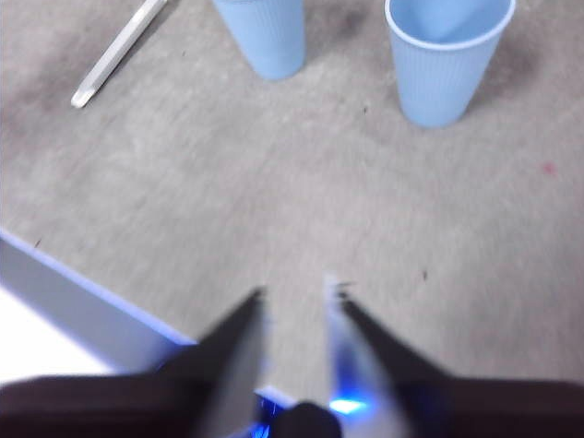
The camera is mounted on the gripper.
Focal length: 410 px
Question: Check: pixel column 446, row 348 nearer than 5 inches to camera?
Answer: no

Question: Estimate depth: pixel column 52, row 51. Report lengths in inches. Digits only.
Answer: 19.7

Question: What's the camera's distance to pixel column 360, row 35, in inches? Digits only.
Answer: 16.5

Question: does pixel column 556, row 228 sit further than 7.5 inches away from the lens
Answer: yes

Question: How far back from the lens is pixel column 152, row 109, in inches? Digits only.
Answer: 17.1

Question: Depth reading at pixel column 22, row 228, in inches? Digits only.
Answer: 16.1

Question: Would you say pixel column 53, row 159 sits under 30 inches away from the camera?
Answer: yes

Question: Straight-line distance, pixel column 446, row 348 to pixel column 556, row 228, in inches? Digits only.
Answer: 4.9

